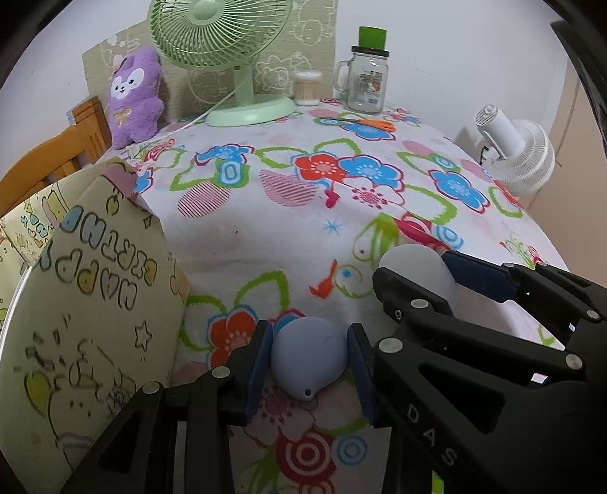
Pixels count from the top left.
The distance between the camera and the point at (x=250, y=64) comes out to 32 centimeters.
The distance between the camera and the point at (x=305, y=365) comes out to 10 centimeters.
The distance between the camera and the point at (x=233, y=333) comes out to 12 centimeters.
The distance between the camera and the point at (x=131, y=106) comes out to 31 centimeters.
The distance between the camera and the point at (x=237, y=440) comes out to 8 centimeters.
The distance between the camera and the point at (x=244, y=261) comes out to 16 centimeters.
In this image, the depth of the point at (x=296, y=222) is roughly 18 centimeters.
